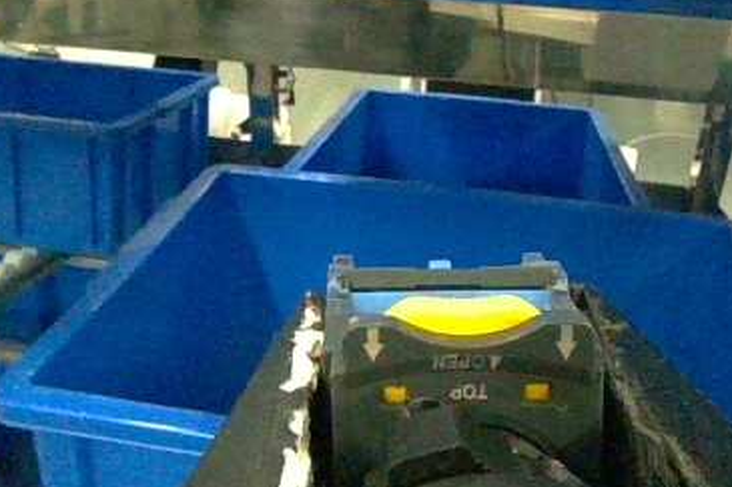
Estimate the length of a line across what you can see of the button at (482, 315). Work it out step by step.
Actual span ≈ 1.6 cm
Edges: (388, 315), (538, 315)
Span in pixels = 538 - 388 = 150 px
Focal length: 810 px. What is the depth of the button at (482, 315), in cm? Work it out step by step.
Distance from the camera = focal length × actual span / span in pixels = 810 × 1.6 / 150 = 8.6 cm
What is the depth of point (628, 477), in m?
0.076
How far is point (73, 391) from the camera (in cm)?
42.3
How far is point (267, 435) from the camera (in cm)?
7.0
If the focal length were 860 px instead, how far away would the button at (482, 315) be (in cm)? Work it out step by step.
Distance from the camera = focal length × actual span / span in pixels = 860 × 1.6 / 150 = 9.2 cm
